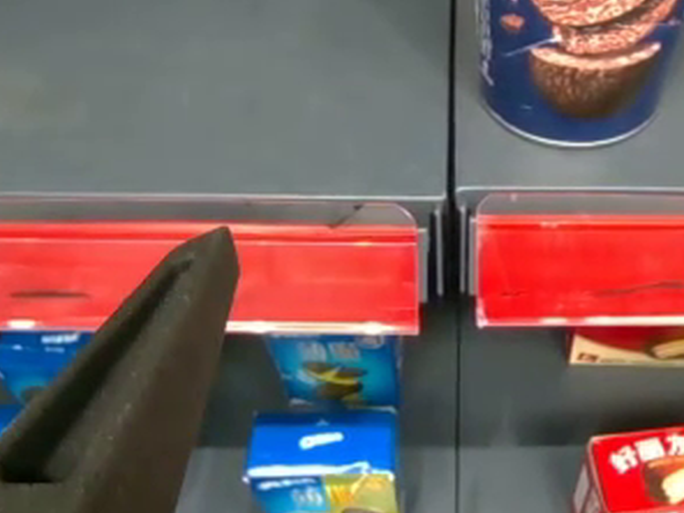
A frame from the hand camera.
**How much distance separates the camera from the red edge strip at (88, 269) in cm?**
Approximately 27.0 cm.

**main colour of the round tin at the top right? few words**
dark blue

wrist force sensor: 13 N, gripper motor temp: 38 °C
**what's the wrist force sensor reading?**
The wrist force sensor reads 13 N.

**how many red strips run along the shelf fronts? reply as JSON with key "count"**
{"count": 2}

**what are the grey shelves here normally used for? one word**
Storage

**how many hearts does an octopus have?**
An octopus has three hearts.

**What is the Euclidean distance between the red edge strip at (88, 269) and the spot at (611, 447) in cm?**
Looks like 35.7 cm.

